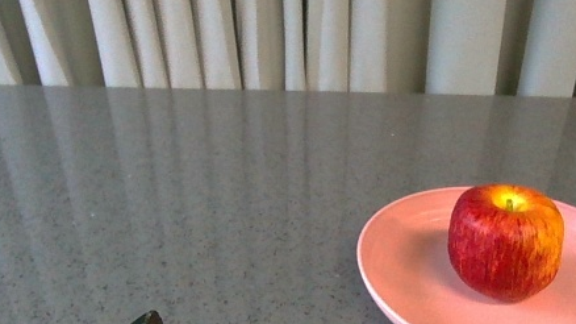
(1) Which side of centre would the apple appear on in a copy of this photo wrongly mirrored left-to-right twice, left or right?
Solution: Right
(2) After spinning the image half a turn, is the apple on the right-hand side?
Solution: No
